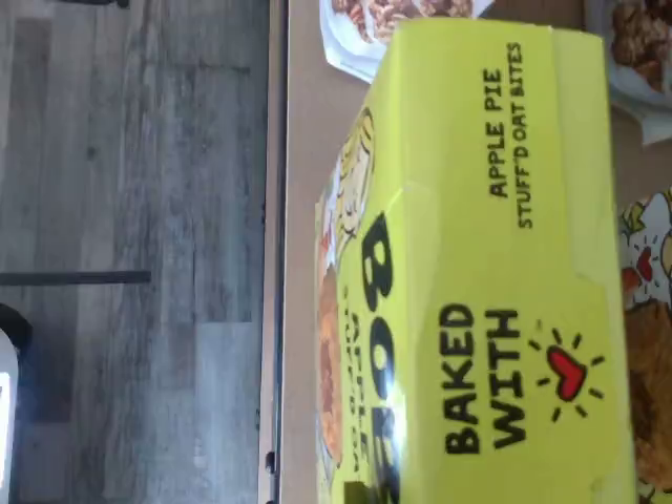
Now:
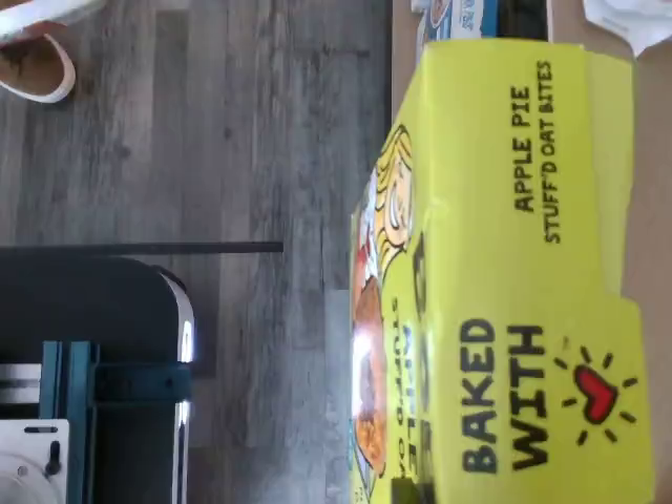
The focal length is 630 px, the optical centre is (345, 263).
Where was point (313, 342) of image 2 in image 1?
[181, 381]
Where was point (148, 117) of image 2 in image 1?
[1, 134]
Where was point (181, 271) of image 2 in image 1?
[33, 304]
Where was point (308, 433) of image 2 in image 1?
[173, 481]
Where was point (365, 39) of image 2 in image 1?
[246, 55]
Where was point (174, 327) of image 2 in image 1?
out of view
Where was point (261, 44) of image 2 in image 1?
[132, 56]
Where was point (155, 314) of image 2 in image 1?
out of view
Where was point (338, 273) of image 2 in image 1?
[212, 304]
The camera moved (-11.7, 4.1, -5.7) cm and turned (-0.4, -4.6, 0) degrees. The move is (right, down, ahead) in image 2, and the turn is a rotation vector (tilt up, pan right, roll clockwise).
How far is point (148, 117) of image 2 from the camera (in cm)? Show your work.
Same point in image 1: (1, 134)
Lens distortion: small
With the camera's turn undone = (1, 134) rotated by (0.4, 4.6, 0) degrees = (64, 135)
Disparity in x = 64 - 148 = -84 px
Pixels from centre = 64 - 345 = -281 px
Depth = (focal length · move right - pixels from centre · move ahead) / disparity = (630 · (-11.7) - (-281) · (-5.7)) / (-84) = (-7371 - 1601.7) / (-84) = -8972.7 / (-84) = 106.8 cm
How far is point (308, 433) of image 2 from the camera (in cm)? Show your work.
Same point in image 1: (173, 481)
Lens distortion: small
With the camera's turn undone = (173, 481) rotated by (0.4, 4.6, 0) degrees = (227, 472)
Disparity in x = 227 - 308 = -81 px
Pixels from centre = 227 - 345 = -118 px
Depth = (focal length · move right - pixels from centre · move ahead) / disparity = (630 · (-11.7) - (-118) · (-5.7)) / (-81) = (-7371 - 672.6) / (-81) = -8043.6 / (-81) = 99.3 cm
